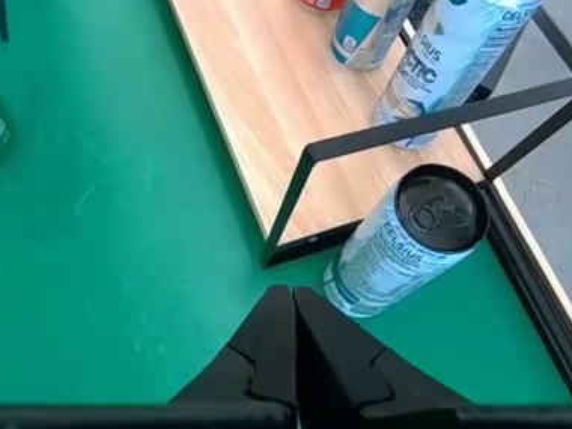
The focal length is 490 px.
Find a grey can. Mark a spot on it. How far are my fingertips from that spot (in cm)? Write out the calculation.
Where the fingertips would meet: pixel (292, 308), depth ≈ 10.9 cm
Grey can: pixel (422, 231), depth ≈ 26.1 cm
Ahead = object depth - fingertip depth = 26.1 - 10.9 = 15.2 cm
Right of the fingertips ≈ 8.5 cm
Down from the fingertips ≈ -1.6 cm
Straight-line distance = √(ahead² + right² + down²) = √(15.2² + 8.5² + (-1.6)²) = 17.5 cm
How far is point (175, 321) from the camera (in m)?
0.39
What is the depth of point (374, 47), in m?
0.41
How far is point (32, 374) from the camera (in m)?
0.36
